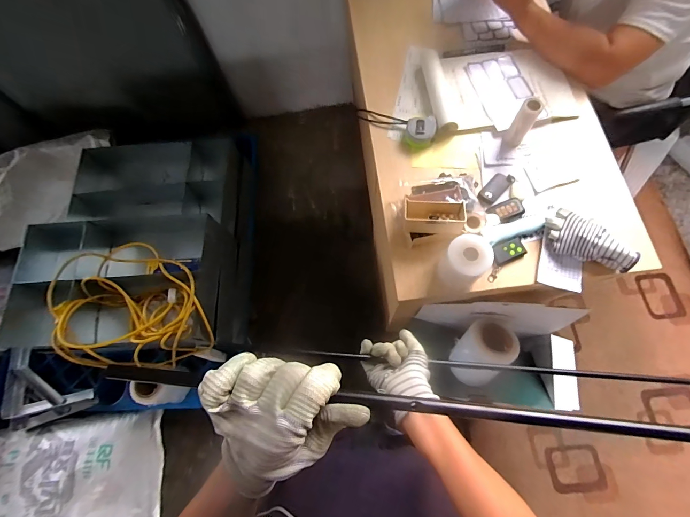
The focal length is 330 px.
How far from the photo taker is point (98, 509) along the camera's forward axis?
106.7cm

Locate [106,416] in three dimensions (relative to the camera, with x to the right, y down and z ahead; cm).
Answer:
(-84.9, 56.2, 117.5)

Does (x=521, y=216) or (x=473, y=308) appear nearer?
(x=521, y=216)

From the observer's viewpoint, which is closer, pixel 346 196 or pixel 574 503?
pixel 574 503

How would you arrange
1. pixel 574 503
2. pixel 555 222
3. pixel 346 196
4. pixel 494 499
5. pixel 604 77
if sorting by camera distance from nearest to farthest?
pixel 494 499 → pixel 555 222 → pixel 604 77 → pixel 574 503 → pixel 346 196

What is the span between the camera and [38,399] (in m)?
1.163

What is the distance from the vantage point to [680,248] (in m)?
1.282

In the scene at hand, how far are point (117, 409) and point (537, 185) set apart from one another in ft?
4.898

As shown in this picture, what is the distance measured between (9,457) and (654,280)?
2407 millimetres

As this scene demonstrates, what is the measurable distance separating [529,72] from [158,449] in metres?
1.599

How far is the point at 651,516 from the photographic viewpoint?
1049 millimetres

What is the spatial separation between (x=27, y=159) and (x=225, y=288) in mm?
877

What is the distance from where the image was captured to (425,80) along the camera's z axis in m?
0.764

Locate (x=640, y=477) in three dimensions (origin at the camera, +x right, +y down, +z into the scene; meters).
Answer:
(0.969, 0.720, 1.082)

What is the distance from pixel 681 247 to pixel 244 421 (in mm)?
1748

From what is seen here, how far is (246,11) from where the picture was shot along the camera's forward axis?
128.3 centimetres

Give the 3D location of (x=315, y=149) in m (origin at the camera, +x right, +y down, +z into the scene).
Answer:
(-0.137, -0.500, 1.517)

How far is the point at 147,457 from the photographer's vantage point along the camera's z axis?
3.767 feet

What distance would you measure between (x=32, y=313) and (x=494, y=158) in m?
1.329

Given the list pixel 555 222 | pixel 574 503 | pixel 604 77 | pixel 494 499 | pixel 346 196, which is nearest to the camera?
pixel 494 499

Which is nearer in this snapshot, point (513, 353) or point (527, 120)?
point (527, 120)

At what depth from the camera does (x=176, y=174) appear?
1.242m

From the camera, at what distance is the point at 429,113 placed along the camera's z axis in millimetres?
763
